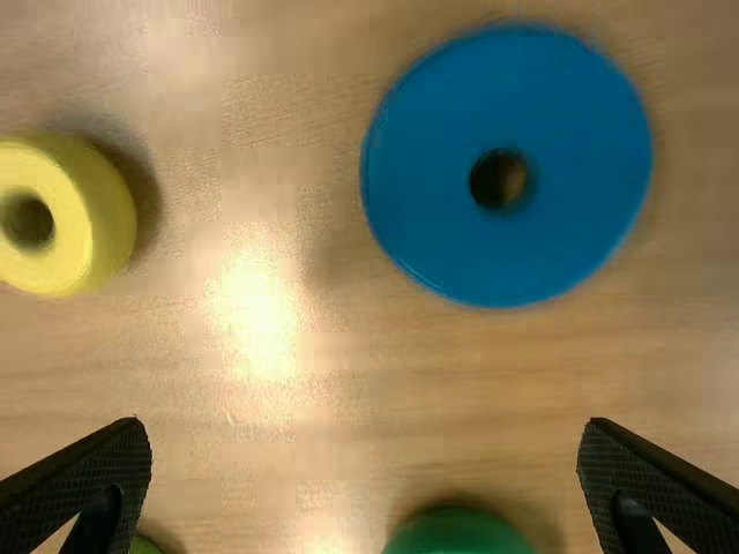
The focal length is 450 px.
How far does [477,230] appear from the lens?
0.106 metres

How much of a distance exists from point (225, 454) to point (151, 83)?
12.7 cm

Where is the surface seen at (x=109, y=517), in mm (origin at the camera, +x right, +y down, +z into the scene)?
(-47, 45, 83)

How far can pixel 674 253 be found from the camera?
11.9cm

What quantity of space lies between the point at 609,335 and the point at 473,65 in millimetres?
85

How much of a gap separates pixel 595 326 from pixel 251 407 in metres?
0.114

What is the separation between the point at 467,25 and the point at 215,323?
114 millimetres

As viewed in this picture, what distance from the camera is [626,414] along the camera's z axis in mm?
135

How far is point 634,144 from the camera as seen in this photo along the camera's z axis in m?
0.095

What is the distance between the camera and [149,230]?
5.56 inches

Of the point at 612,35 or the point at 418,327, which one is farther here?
the point at 418,327

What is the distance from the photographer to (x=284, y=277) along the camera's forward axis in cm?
13.9

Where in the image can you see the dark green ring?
[461, 533]

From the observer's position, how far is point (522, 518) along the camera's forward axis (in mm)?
153

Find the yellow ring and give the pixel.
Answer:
(59,217)

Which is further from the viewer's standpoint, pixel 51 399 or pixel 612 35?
pixel 51 399

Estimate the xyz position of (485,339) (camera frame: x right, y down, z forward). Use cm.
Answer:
(3.7, 1.8, 13.5)

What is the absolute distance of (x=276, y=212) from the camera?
13.3cm

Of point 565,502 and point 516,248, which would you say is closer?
point 516,248

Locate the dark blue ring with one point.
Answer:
[505,167]
